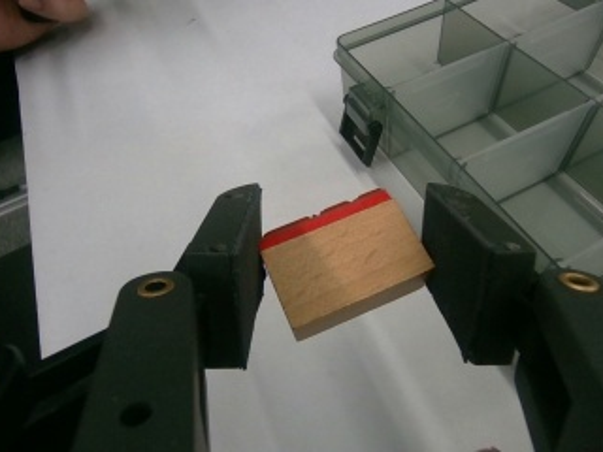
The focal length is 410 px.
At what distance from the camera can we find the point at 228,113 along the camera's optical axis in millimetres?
243

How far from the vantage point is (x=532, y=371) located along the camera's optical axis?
0.07 meters

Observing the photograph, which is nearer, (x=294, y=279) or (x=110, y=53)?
(x=294, y=279)

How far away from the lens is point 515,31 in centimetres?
23.0

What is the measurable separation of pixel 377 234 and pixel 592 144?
130 mm

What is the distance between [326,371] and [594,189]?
0.447 ft

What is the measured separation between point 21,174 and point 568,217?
1331 mm

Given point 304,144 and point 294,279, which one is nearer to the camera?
point 294,279

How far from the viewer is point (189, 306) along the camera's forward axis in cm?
6.6

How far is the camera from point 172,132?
0.24 metres

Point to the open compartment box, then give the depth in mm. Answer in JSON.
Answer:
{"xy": [564, 142], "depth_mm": 164}

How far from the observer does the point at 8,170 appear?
45.92 inches

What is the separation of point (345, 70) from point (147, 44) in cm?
17.8

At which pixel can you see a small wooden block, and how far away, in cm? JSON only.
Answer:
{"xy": [343, 270], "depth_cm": 8.7}

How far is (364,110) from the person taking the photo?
18.2 centimetres

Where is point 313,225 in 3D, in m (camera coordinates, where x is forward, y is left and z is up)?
(0.094, -0.003, 0.000)

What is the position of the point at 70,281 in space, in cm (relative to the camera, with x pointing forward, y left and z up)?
(19.1, 10.6, -2.6)

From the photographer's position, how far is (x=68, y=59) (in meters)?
0.30

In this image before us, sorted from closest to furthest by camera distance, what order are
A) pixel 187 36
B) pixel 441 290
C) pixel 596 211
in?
pixel 441 290 < pixel 596 211 < pixel 187 36
